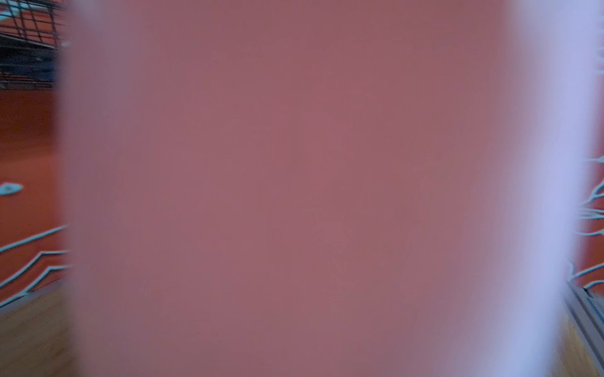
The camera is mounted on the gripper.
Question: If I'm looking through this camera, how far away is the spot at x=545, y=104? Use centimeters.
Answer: 4 cm

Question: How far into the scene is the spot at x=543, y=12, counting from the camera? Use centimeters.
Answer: 4 cm

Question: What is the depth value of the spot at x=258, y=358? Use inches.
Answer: 3 in

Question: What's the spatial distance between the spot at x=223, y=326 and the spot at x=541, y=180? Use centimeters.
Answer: 9 cm

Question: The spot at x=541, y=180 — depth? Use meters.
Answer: 0.04 m

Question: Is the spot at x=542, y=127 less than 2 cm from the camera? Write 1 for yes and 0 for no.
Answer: 0

